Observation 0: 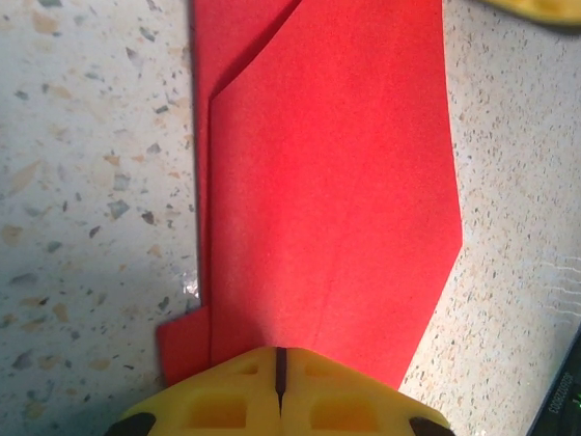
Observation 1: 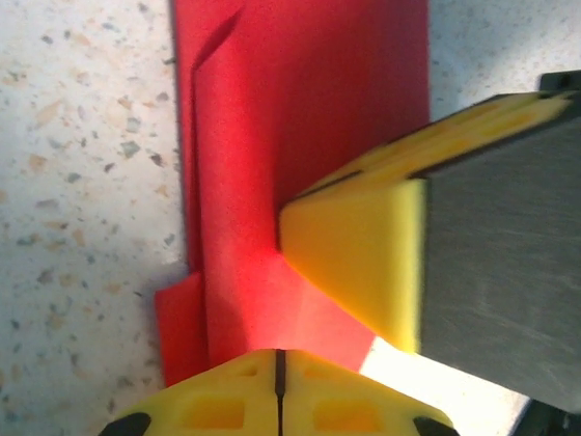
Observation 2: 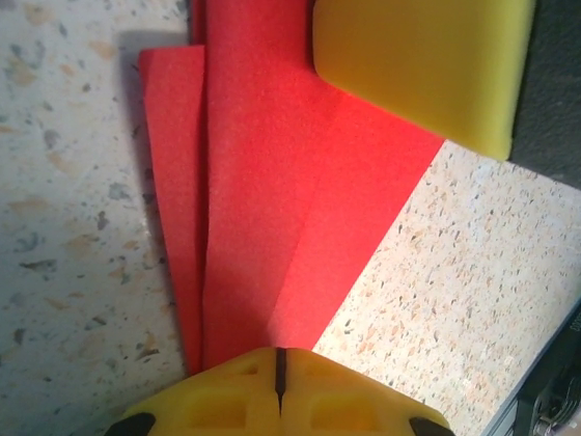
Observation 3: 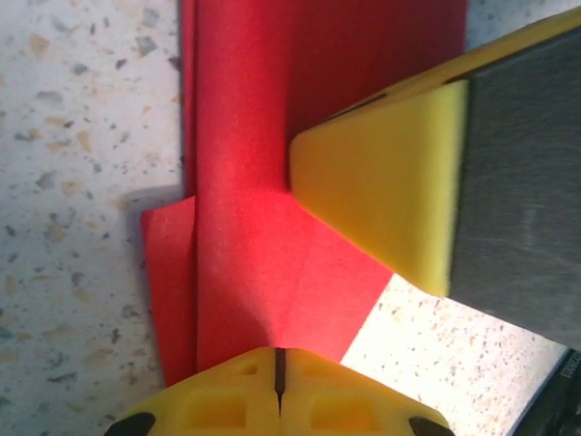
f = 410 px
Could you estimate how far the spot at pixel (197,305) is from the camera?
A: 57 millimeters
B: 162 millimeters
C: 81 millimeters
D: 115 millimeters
C
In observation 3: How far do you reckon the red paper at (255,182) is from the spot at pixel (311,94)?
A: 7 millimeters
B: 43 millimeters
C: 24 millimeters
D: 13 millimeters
C
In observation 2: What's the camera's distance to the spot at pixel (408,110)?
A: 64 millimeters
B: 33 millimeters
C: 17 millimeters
A
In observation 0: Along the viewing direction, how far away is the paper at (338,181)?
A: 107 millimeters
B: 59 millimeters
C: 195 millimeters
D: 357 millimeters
A
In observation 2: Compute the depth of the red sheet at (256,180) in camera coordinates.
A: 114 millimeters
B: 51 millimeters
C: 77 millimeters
C
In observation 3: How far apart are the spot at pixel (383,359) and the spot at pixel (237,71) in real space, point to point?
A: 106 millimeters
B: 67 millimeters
A
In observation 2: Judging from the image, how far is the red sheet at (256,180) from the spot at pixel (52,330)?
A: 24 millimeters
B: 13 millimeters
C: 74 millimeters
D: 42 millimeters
D
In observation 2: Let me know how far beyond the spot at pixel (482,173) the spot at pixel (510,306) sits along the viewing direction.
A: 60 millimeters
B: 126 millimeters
A
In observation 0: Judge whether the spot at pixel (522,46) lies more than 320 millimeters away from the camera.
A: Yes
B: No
B
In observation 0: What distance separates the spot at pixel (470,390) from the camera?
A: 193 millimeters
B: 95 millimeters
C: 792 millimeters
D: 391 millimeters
A
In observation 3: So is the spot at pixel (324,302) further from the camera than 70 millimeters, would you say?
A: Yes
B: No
A
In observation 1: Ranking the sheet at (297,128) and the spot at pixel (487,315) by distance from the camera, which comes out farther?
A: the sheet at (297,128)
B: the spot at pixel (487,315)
A
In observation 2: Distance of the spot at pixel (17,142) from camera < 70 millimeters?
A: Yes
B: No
A
